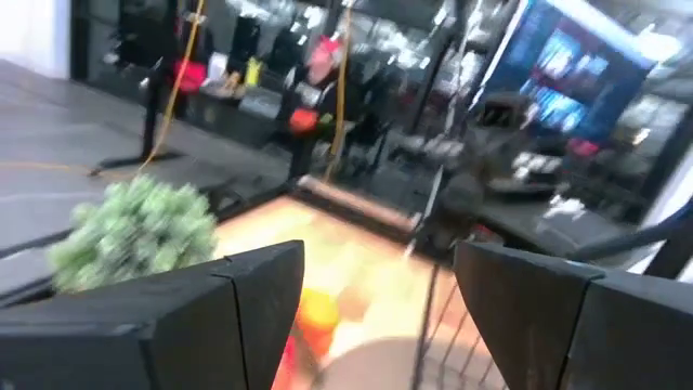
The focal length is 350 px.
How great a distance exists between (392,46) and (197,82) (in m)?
1.756

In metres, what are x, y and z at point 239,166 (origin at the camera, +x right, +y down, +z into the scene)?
(-1.179, -0.350, 3.767)

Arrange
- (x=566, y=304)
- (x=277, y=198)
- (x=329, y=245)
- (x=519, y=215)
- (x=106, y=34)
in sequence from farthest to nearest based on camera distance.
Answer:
(x=106, y=34)
(x=519, y=215)
(x=277, y=198)
(x=329, y=245)
(x=566, y=304)

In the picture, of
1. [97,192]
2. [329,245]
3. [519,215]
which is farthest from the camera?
[97,192]

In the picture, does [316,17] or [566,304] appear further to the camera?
[316,17]

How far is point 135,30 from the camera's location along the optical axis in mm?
2539

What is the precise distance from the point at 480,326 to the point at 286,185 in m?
0.797

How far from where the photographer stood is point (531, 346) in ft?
0.245

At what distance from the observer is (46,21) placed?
3.939m

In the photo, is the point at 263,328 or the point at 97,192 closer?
the point at 263,328

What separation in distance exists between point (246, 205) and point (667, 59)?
336.0 cm

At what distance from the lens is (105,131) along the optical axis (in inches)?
139.86

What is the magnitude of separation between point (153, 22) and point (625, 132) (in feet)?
12.233

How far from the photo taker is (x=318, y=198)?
86.6cm

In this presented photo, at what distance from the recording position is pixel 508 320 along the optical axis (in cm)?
8.2

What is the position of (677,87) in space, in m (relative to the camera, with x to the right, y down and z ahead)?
(2.458, -0.837, 2.605)

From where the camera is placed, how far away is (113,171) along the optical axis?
2.824 meters

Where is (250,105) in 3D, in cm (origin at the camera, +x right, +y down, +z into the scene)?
(-64.1, -60.5, 227.1)

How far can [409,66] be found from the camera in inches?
129.17

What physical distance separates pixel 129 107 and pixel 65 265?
510.9 centimetres

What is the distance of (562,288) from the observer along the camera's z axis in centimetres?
6.7

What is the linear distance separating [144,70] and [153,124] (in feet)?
2.616

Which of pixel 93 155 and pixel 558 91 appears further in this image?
pixel 93 155
